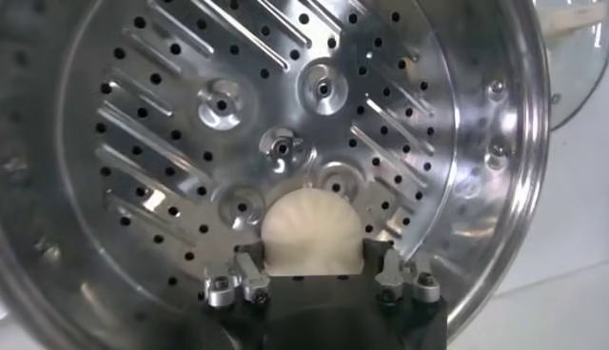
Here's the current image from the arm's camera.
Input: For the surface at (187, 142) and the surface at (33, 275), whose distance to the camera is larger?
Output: Of the surface at (187, 142) and the surface at (33, 275), the more distant from the viewpoint is the surface at (187, 142).
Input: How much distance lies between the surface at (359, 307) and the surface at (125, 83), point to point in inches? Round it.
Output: Straight-line distance, the surface at (359, 307) to the surface at (125, 83): 7 inches.
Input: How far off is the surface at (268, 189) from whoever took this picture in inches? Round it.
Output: The depth of the surface at (268, 189) is 9 inches.
